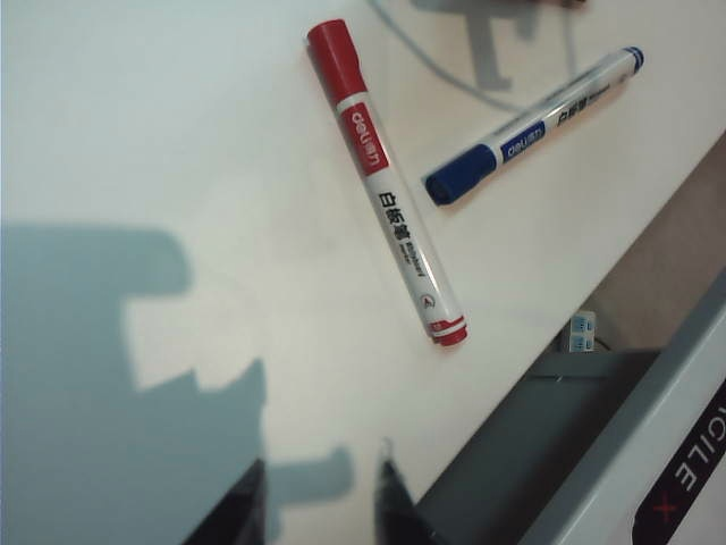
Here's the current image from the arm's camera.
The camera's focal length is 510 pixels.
What is the remaining forward travel for the fingers to reach the red marker? In millimeters, please. Answer: 141 mm
Is the red marker right of the gripper or left of it? Answer: right
How far up or down in the gripper frame must the TCP shift to be aligned with the red marker? In millimeters, please. Answer: up by 8 mm
